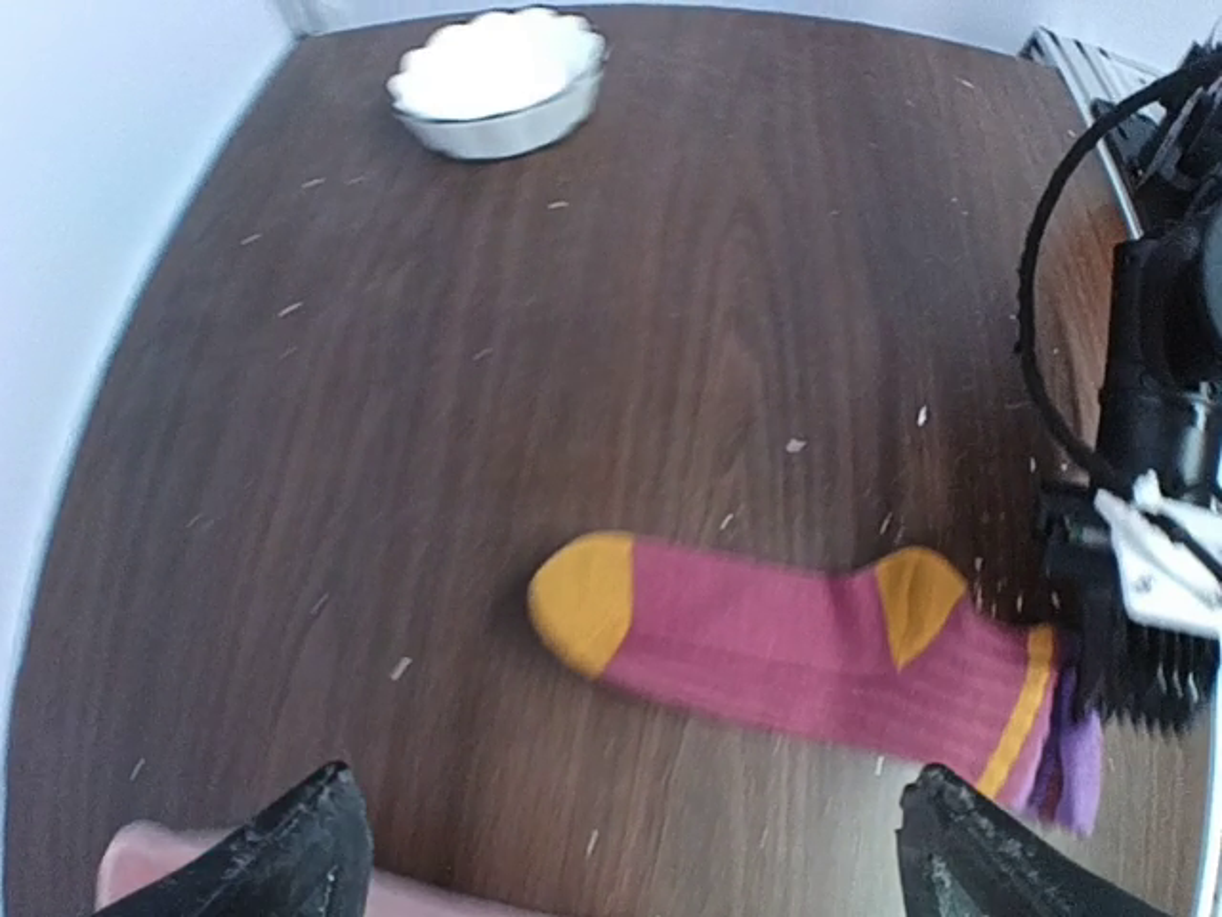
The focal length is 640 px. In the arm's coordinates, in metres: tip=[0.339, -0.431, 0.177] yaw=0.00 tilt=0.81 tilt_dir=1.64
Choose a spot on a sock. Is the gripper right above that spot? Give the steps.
Sock: pixel (875, 658)
Going straight down, the gripper lands at: (666, 757)
Gap right in the image ≈ 0.090 m
Gap up in the image ≈ 0.037 m
Image right, in the arm's axes = (cos(yaw), sin(yaw)) = (cos(0.00), sin(0.00)) = (1.000, 0.000)
Image up, in the arm's axes = (-sin(yaw), cos(yaw)) = (0.000, 1.000)
Move = gap right × image right + gap up × image up = 0.090 × (1.000, 0.000) + 0.037 × (0.000, 1.000) = (0.090, 0.037) m
Target = tip + move = (0.339, -0.431) + (0.090, 0.037) = (0.429, -0.394) m
Distance to move = √(0.090² + 0.037²) = 0.097 m
Lined up (within 0.02 m)? 0.097 ≥ 0.02, so no
